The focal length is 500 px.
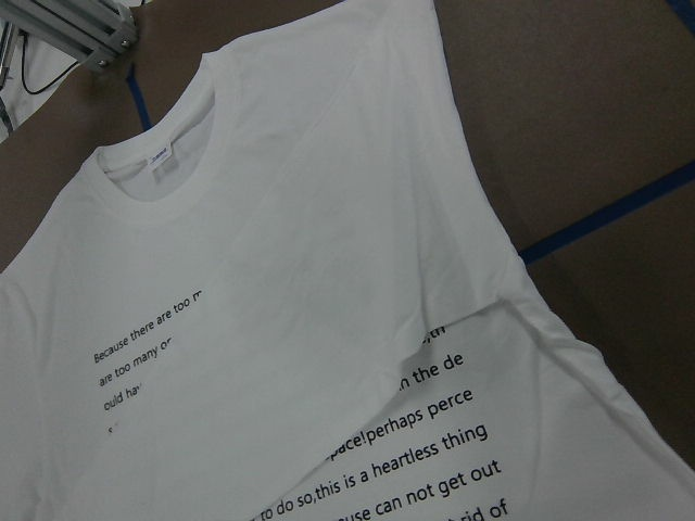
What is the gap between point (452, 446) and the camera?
32.3 cm

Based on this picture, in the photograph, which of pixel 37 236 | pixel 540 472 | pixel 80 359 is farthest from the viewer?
pixel 37 236

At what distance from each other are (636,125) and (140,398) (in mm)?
437

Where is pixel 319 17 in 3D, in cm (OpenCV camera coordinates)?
(-2.4, -20.3, 42.3)

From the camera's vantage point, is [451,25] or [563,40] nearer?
[563,40]

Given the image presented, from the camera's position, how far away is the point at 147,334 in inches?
17.78

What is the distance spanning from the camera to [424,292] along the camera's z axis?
34.3 cm

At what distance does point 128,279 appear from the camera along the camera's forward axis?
47.1cm

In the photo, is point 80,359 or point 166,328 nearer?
point 166,328

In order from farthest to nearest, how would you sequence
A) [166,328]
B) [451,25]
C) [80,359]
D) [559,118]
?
[80,359] → [166,328] → [451,25] → [559,118]

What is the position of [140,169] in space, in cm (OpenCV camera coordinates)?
(-20.1, -8.6, 48.5)

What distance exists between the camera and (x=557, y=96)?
33.3 centimetres

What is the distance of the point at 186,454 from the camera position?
413 mm

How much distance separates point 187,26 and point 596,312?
43.9cm

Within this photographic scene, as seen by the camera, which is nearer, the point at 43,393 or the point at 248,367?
the point at 248,367

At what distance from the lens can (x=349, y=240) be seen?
37.9 centimetres

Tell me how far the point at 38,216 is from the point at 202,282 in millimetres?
244

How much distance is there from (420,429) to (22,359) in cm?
42.8

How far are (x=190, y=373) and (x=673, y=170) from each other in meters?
0.381

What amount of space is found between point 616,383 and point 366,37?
306 mm

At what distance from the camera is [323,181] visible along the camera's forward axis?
39.7 centimetres

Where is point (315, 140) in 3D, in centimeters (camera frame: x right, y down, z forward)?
(-2.7, -9.6, 40.6)

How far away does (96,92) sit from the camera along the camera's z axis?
52.7 cm
